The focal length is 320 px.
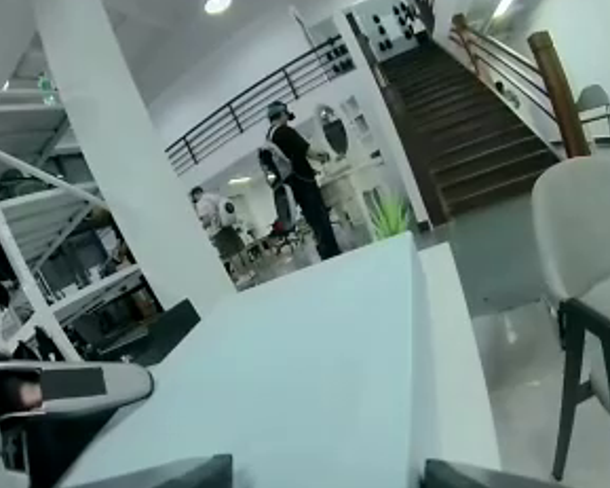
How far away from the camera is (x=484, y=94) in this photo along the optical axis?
3.743 metres

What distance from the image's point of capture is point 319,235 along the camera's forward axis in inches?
128.40

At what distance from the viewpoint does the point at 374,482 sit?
0.074 m

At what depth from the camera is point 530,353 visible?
2.888ft

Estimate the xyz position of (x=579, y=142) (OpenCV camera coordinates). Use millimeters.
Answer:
(2282, -969, 2176)

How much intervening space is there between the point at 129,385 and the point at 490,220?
2.642m

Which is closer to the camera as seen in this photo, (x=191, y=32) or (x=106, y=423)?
(x=106, y=423)

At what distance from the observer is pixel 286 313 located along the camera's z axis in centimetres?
17.9

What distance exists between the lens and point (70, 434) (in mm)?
168

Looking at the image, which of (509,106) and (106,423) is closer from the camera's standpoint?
(106,423)

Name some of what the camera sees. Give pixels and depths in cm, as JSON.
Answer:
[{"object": "board", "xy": [321, 463], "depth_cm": 8.6}]

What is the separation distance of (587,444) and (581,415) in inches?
4.33

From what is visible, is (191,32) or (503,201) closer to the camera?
(503,201)

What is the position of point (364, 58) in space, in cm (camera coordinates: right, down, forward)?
(53.4, -179.5, 290.7)

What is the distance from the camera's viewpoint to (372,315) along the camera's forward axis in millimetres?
140

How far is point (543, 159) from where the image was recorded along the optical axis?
8.827 feet

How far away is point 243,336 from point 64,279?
715.9 cm

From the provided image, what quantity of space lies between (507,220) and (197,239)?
2.093 m
